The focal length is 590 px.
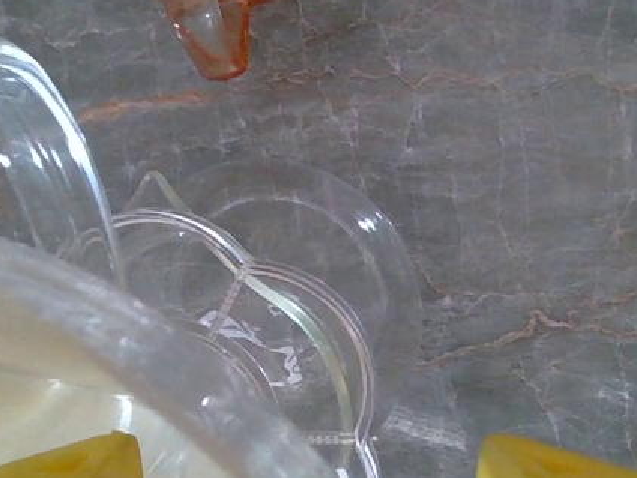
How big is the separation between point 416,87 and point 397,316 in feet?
0.29

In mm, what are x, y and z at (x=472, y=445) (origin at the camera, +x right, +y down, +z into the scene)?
(62, 83, 235)

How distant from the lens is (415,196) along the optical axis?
225 mm

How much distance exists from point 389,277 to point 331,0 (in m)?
0.11

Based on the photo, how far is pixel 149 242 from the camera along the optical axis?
240 mm

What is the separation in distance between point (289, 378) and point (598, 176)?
14.1 cm

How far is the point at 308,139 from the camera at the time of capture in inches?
8.93

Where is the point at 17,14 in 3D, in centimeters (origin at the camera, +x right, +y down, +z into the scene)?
(-12.1, -9.0, 23.3)

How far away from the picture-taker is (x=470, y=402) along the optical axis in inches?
9.18

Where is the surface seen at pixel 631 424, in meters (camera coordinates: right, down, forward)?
(0.121, 0.072, 0.227)

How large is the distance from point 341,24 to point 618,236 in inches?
5.11

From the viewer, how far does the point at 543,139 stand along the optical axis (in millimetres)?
217

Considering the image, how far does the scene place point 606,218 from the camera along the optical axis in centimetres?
21.9

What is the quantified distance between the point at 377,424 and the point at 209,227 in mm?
105

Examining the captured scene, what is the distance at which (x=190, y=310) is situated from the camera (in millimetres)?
240

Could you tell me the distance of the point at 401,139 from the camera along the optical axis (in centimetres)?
22.3

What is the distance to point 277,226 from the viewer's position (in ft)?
0.76

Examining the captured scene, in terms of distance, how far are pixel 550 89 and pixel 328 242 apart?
0.10m
